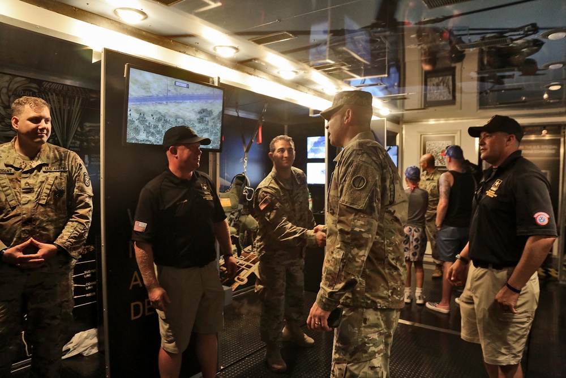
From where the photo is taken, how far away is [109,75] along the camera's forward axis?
2242mm

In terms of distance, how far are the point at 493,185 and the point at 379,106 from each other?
4.17 metres

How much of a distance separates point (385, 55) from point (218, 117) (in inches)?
74.4

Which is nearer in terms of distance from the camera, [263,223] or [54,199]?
[54,199]

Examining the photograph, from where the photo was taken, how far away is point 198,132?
2732 mm

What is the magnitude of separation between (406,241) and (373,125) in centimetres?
183

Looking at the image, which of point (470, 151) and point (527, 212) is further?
point (470, 151)

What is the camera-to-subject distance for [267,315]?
306 cm

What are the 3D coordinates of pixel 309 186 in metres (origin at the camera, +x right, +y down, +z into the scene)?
(0.38, -0.04, 5.12)

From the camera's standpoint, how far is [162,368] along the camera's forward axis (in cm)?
236

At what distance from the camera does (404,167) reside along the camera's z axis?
7367 mm

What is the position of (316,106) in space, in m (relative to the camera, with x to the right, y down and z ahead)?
(0.45, -1.09, 4.72)

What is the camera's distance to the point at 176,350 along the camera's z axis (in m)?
2.32

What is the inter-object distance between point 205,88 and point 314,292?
10.6 ft

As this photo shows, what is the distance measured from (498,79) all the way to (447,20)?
2153mm

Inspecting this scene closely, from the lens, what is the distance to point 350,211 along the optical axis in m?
1.68

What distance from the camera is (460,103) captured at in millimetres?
5727

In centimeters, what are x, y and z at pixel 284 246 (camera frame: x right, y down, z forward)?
(1, 50, 308)

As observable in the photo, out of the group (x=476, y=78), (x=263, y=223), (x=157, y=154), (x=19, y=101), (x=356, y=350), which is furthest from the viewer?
(x=476, y=78)

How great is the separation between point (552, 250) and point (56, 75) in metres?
7.39

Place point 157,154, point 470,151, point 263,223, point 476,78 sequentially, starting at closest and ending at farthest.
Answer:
point 157,154 → point 263,223 → point 476,78 → point 470,151

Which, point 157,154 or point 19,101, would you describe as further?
point 157,154

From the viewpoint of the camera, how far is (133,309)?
240 cm
